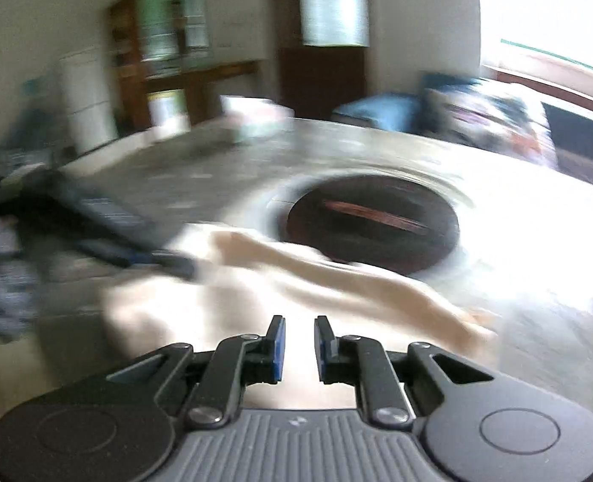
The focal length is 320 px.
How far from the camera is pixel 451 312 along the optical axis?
0.191 metres

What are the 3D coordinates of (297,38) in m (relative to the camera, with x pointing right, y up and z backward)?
(0.010, 1.696, -2.267)

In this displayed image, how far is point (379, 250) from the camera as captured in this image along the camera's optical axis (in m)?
0.305

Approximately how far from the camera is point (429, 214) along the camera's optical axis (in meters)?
0.352

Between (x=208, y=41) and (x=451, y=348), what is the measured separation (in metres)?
3.125

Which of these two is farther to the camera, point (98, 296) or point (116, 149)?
point (116, 149)

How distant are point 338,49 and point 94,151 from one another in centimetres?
335.3

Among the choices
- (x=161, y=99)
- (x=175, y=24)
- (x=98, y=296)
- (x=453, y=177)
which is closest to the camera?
(x=98, y=296)

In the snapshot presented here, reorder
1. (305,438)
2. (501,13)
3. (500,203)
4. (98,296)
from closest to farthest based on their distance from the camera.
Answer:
(305,438) → (98,296) → (500,203) → (501,13)

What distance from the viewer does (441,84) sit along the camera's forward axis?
1.547 meters

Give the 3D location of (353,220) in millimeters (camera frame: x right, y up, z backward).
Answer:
(64, 23, -354)

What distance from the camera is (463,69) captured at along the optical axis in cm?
151.3

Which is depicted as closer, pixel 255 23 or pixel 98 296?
pixel 98 296

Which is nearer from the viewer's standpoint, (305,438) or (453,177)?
(305,438)

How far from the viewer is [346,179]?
1.449ft

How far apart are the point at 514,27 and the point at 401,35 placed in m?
1.066

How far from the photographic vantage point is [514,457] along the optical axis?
0.036 m

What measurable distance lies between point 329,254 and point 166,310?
161 millimetres

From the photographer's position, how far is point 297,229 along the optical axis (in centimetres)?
34.7

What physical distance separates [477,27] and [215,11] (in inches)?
85.82

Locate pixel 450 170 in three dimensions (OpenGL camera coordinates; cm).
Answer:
(24.5, 11.3, -45.3)

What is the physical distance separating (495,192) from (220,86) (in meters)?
2.841

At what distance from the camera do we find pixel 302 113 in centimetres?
252.9
